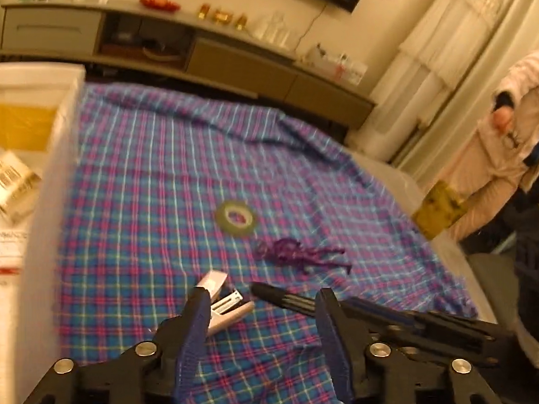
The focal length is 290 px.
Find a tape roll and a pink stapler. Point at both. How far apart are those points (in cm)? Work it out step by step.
Tape roll: pixel (237, 217), depth: about 33.0 cm
Pink stapler: pixel (225, 305), depth: about 22.3 cm
Difference in the image plane: about 7.2 cm
Depth difference = 33.0 - 22.3 = 10.7 cm
Distance = sqrt(difference in the image plane^2 + depth difference^2) = sqrt(7.2^2 + 10.7^2) = 12.9 cm
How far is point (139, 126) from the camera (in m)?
0.374
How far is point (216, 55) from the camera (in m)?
1.232
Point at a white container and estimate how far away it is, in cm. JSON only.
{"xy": [51, 174], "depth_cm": 13.0}
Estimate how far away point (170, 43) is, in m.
1.371
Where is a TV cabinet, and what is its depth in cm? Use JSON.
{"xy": [171, 39], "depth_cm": 136.0}
